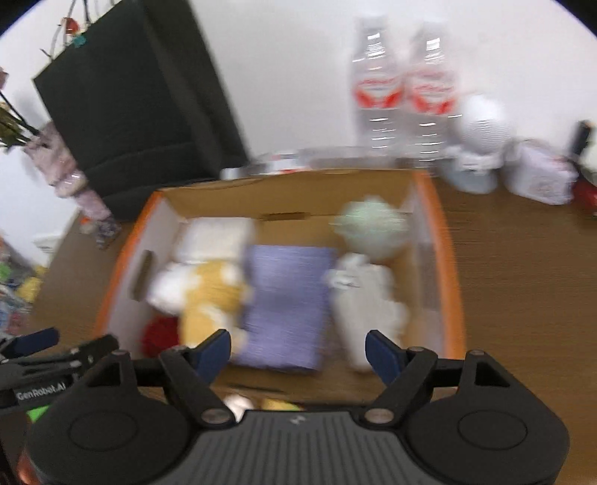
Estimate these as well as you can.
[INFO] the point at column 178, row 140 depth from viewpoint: 11.2 inches.
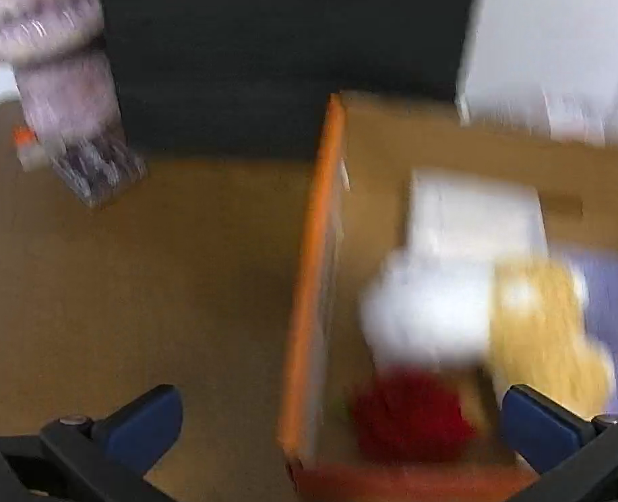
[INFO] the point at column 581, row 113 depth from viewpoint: 13.0 inches.
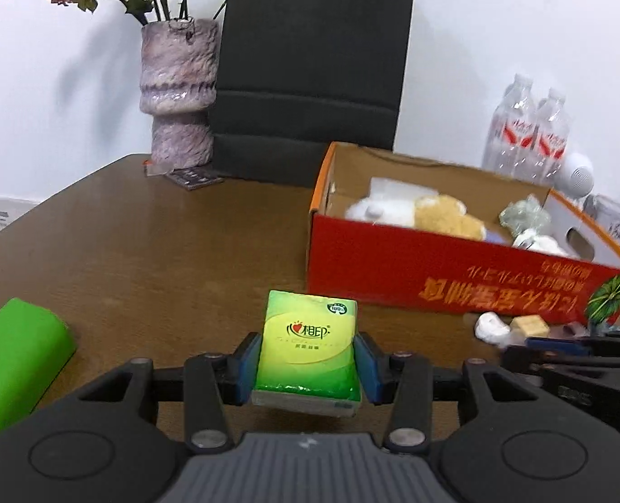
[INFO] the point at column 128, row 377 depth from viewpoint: 3.2 inches.
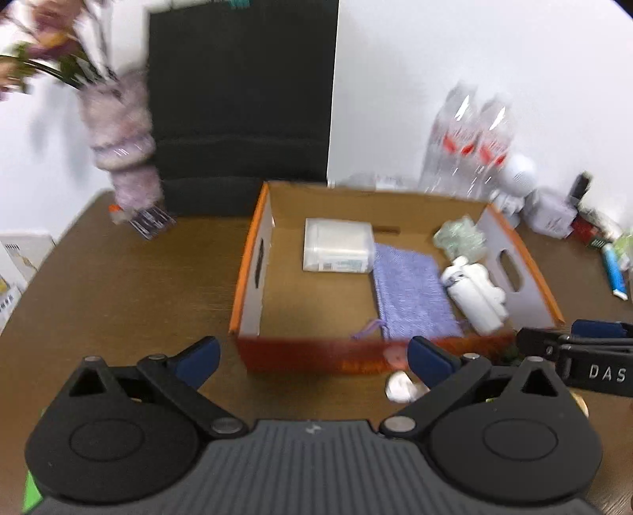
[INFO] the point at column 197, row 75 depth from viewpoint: 11.3 inches.
